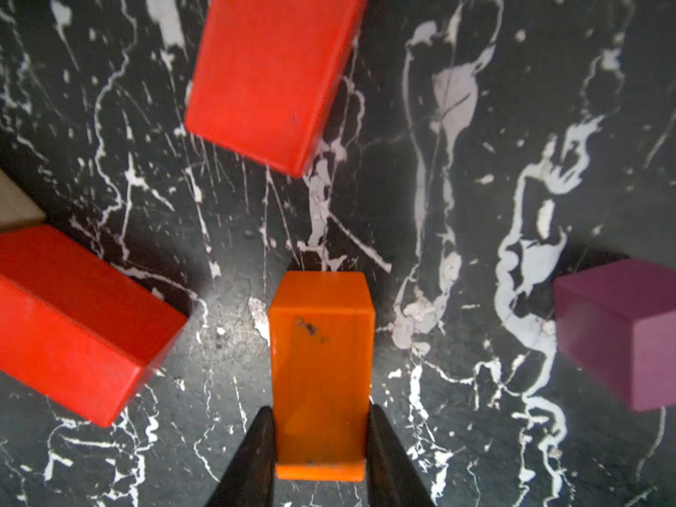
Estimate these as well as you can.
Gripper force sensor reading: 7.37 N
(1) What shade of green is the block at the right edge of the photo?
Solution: It isn't green; the block at the right edge is purple.
(2) Measure the small orange block at (320, 352) to the spot at pixel (336, 255), straight line. Report lengths in cm. Reply in plain English.
Solution: I'd say 3.6 cm.
(3) Compute the depth of the small orange block at (320, 352) in camera coordinates. Report lengths in cm. Reply in plain English.
Solution: 8.0 cm.
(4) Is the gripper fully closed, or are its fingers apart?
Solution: Its fingers are apart, with a block between them.
(5) What distance is the purple cube at (650, 334) from the camera at? Report lengths in cm. Reply in plain English.
Solution: That's 8.2 cm.
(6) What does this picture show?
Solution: Several colored blocks rest on a black surface with white marble-like veins, with two dark gripper fingers at the bottom edge around one of the blocks.
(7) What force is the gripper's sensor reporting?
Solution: The gripper's force sensor reports 7.37 N.
